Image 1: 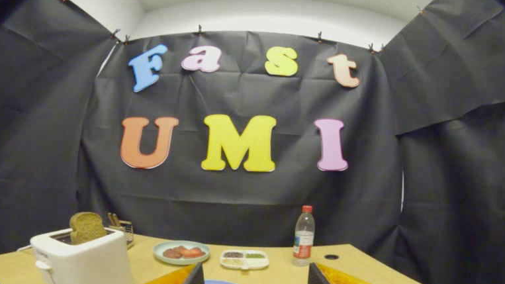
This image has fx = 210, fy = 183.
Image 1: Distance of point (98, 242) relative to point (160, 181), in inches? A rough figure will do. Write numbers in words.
Twenty-eight inches
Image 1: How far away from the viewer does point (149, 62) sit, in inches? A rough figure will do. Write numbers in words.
Forty-five inches
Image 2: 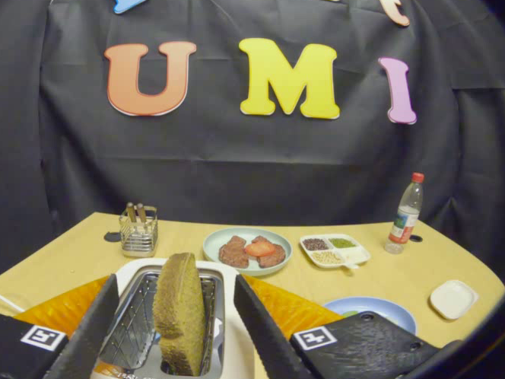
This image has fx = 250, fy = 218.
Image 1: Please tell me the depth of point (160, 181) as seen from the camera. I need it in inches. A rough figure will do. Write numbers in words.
Thirty-eight inches
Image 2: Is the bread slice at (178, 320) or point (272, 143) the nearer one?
The bread slice at (178, 320)
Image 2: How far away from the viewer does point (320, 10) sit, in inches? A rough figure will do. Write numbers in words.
Twenty-seven inches
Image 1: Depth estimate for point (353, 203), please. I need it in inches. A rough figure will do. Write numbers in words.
Thirty-eight inches
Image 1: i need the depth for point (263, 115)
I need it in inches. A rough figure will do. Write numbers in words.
Forty-three inches
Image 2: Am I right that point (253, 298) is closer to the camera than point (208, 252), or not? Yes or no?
Yes
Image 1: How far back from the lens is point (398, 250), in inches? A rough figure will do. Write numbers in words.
Thirty-two inches
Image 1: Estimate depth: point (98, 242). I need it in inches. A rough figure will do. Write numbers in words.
Ten inches
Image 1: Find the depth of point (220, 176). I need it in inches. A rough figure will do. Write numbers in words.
Thirty-nine inches
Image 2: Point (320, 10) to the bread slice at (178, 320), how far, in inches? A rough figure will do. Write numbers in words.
Forty-three inches
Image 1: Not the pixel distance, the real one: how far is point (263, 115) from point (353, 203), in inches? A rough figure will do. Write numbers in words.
Twenty-eight inches
